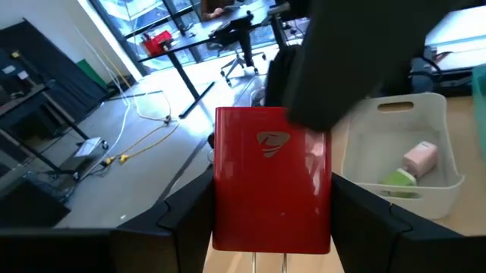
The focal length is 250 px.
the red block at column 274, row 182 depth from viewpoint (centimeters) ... 9.2
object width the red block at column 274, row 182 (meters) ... 0.044
